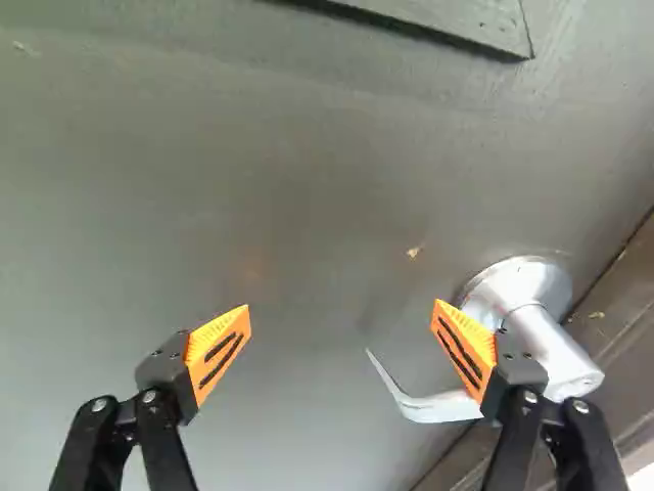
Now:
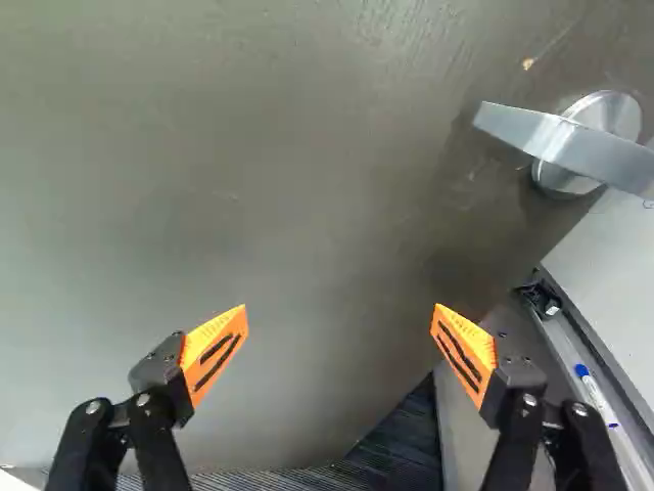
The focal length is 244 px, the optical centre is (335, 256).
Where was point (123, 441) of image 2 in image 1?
on the gripper
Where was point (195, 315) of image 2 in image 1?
hidden
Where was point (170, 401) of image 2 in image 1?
on the gripper
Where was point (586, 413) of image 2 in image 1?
on the gripper
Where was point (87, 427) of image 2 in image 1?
on the gripper
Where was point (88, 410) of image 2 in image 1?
on the gripper
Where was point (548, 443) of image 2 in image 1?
on the gripper
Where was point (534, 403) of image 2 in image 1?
on the gripper
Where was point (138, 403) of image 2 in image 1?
on the gripper
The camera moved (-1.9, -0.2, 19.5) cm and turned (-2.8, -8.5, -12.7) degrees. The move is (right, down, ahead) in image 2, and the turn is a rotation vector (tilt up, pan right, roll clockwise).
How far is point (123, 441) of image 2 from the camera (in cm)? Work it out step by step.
Match in image 1: it moves with the camera, so can't triangulate
Estimated depth ≈ 10.3 cm
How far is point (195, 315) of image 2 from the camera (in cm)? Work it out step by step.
Match in image 1: hidden, so can't triangulate
Estimated depth ≈ 29.6 cm
